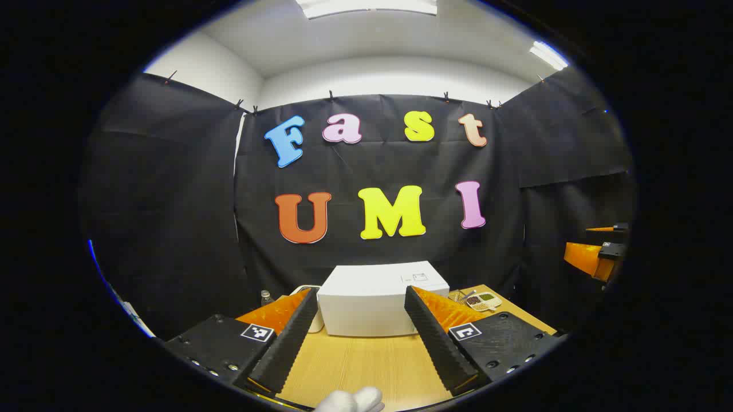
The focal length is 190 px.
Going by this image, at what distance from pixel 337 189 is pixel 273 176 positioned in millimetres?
367

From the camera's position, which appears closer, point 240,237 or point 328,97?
point 240,237

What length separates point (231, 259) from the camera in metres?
0.745

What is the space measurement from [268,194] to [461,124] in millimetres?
1222

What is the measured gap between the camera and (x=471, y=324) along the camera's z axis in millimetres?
65

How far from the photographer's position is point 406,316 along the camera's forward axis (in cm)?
43.9

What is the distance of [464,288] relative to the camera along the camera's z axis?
0.831 meters

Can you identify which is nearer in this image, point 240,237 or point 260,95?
point 240,237

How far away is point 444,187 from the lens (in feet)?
2.929

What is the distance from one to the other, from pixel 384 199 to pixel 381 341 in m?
0.714

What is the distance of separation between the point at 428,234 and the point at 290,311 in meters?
0.867

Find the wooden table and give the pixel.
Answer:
(366, 366)

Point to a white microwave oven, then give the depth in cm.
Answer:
[373,302], 44.3 cm

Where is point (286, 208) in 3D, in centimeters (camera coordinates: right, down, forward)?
(-40.3, -0.1, 87.8)

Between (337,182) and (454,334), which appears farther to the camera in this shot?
(337,182)

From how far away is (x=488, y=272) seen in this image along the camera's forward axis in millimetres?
828

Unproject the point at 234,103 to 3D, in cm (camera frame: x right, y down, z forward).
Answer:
(-84.7, -77.6, 76.0)

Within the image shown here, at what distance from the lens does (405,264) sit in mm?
673

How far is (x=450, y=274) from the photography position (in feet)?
2.780
